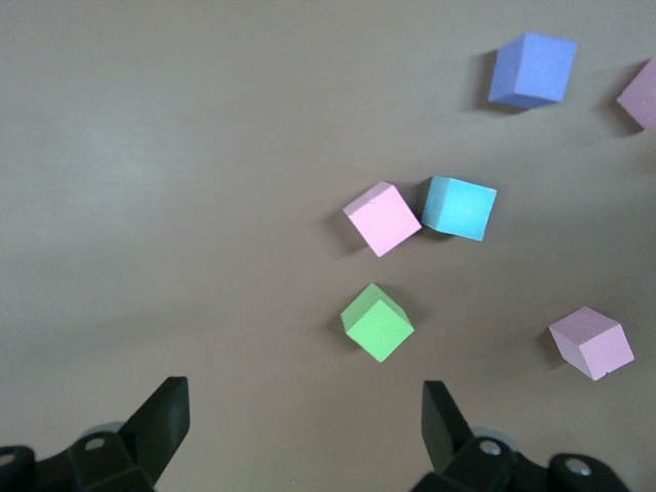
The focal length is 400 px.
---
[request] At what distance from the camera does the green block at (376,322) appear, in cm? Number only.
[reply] 47.2
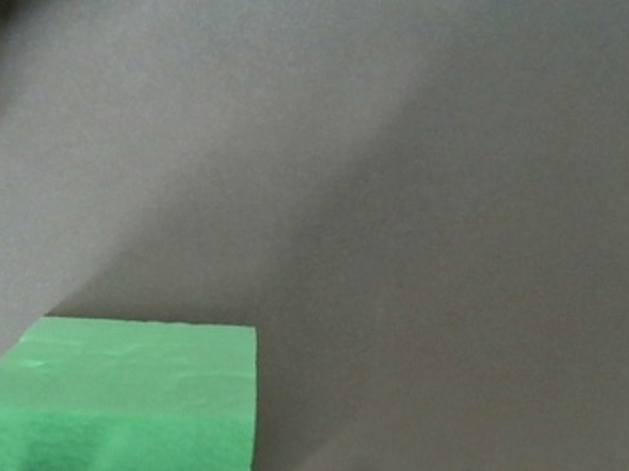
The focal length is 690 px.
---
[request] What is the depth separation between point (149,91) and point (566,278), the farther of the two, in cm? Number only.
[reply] 3.3
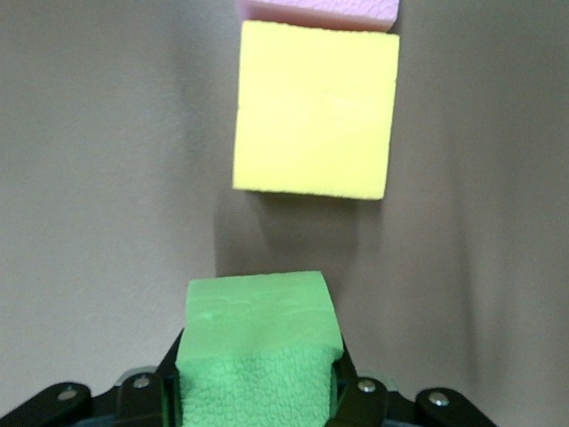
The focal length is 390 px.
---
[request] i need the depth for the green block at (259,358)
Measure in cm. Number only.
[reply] 12.8
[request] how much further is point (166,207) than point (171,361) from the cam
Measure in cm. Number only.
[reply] 7.2
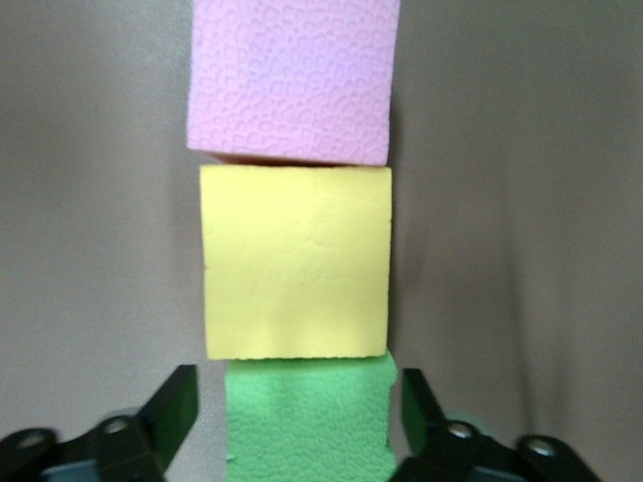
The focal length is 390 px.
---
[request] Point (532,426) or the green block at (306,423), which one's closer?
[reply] green block at (306,423)
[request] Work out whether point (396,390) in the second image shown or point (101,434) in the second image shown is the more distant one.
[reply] point (396,390) in the second image shown
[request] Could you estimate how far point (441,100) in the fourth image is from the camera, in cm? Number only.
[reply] 17.6
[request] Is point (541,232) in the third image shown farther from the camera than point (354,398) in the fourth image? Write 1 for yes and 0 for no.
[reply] 1
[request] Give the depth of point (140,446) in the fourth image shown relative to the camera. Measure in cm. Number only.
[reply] 10.0
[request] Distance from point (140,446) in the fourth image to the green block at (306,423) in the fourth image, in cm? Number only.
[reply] 5.1
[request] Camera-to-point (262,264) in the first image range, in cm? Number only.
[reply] 50.9
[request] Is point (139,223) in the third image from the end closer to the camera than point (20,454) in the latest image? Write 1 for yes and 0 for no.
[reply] 0
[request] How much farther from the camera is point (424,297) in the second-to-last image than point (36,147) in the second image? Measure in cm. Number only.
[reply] 3.4
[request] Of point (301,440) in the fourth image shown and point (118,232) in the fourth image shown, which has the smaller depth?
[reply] point (301,440) in the fourth image shown
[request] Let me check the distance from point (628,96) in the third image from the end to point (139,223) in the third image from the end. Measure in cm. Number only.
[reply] 15.5
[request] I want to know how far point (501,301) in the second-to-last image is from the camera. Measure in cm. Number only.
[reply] 22.1
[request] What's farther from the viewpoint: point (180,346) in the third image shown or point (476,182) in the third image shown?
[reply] point (476,182) in the third image shown
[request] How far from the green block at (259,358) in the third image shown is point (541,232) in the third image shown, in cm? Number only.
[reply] 18.2
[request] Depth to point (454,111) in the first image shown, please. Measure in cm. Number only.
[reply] 48.7
